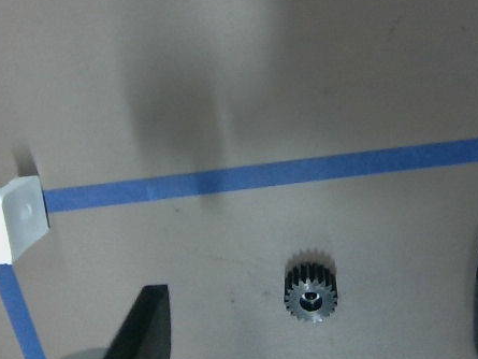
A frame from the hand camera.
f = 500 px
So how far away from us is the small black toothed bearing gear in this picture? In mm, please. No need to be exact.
198 millimetres
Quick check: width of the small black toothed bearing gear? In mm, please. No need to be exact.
20 millimetres
